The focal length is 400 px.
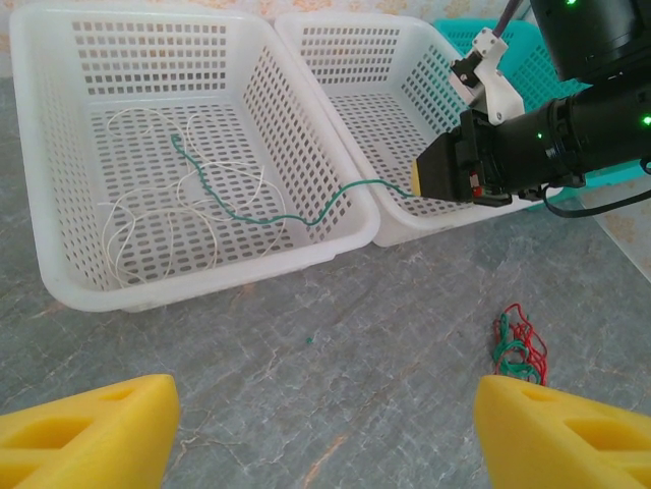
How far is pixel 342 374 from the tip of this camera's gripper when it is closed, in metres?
0.303

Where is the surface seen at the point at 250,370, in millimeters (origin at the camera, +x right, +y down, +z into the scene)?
(-63, 113, 362)

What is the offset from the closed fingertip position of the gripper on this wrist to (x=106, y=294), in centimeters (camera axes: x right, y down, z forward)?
(-14.0, -0.3, 16.5)

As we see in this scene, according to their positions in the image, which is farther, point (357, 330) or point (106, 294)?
point (357, 330)

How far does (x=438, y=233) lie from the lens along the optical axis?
51.8 cm

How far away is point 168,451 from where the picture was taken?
92 mm

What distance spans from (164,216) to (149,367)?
154 millimetres

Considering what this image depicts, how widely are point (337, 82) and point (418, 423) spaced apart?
1.579 feet

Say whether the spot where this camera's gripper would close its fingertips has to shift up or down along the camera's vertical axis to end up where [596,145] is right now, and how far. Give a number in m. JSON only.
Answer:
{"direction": "up", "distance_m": 0.100}

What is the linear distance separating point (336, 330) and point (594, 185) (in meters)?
0.374

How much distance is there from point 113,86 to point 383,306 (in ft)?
1.327

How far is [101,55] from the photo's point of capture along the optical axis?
0.442 m

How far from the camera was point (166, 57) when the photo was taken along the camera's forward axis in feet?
1.554

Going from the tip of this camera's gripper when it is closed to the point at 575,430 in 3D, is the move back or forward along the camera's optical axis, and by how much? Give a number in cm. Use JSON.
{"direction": "back", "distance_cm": 2.3}

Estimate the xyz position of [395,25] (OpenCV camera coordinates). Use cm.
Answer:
(11.1, -32.5, 58.9)

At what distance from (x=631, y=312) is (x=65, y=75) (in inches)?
29.80

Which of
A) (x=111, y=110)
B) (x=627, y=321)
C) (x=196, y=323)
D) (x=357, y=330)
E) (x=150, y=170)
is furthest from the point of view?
(x=627, y=321)

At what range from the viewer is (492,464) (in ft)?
0.282

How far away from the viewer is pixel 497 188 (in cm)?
30.9

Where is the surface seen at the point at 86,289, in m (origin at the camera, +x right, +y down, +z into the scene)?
(-0.153, 0.029, 0.261)

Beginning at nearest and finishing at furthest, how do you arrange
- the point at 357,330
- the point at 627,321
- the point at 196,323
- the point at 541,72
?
the point at 196,323 → the point at 357,330 → the point at 627,321 → the point at 541,72

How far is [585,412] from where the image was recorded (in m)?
0.072

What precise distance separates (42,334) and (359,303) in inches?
11.50

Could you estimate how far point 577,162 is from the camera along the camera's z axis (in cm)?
27.2

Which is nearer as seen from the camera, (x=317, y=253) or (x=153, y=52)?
(x=317, y=253)

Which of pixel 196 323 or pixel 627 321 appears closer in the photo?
pixel 196 323

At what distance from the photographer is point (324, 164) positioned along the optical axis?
407mm
